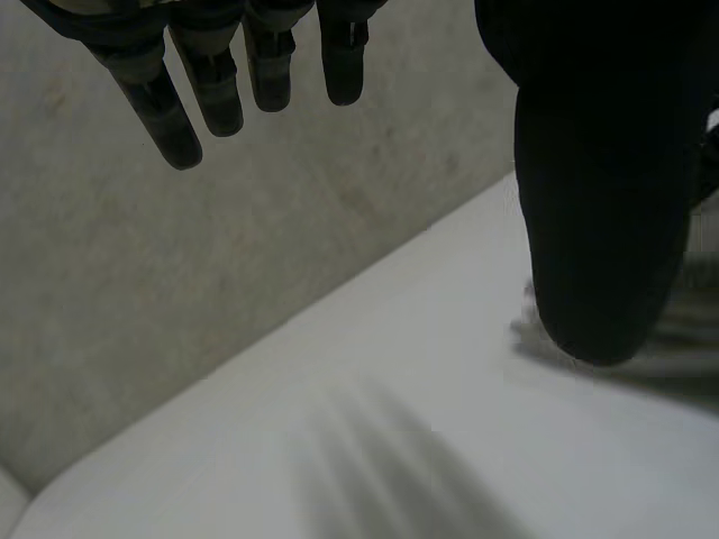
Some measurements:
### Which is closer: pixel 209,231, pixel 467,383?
pixel 467,383

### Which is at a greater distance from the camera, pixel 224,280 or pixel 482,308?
pixel 224,280

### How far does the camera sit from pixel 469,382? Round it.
about 14 inches

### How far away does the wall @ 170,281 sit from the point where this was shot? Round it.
about 24 inches

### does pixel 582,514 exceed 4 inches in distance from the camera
yep

